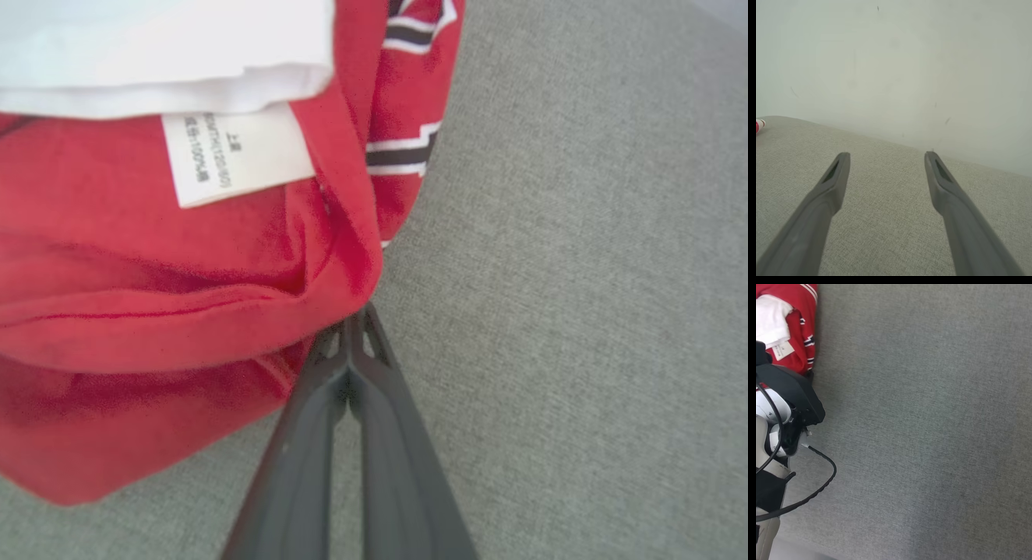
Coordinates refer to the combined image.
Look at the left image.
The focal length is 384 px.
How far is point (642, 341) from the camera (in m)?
0.115
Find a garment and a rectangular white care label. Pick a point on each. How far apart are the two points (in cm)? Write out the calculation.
Garment: pixel (158, 309), depth ≈ 7.9 cm
Rectangular white care label: pixel (236, 152), depth ≈ 8.8 cm
Difference across the image ≈ 3.8 cm
Depth difference = 8.8 - 7.9 = 0.9 cm
Straight-line distance = sqrt(difference across the image^2 + depth difference^2) = sqrt(3.8^2 + 0.9^2) = 3.9 cm
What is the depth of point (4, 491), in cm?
9.7
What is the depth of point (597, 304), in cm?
11.7
